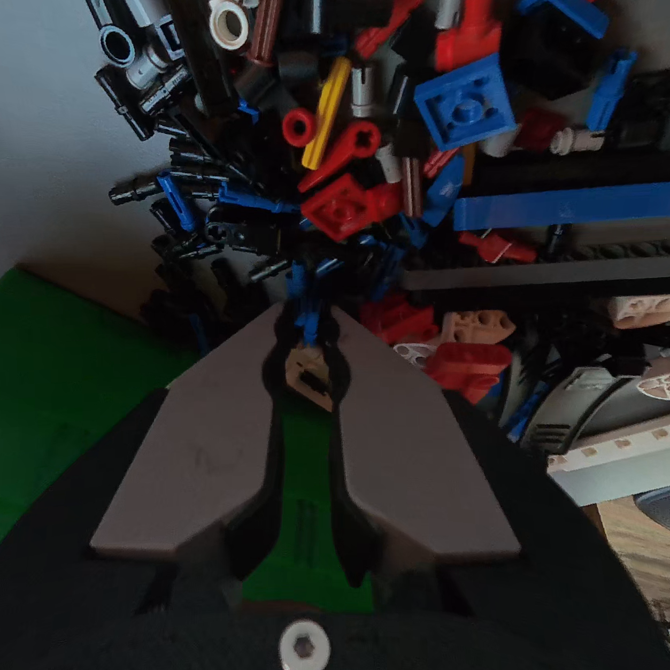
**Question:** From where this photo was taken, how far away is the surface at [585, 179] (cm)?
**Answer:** 11.0 cm, roughly.

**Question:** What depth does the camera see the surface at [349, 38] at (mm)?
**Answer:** About 92 mm.

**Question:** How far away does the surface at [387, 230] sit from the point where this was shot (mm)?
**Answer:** Estimated at 125 mm.

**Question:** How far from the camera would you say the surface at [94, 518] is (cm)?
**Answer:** It's about 6.5 cm away.

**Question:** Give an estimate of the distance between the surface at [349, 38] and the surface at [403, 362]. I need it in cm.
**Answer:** About 7.1 cm, straight-line.

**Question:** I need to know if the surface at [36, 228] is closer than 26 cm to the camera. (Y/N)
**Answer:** Y

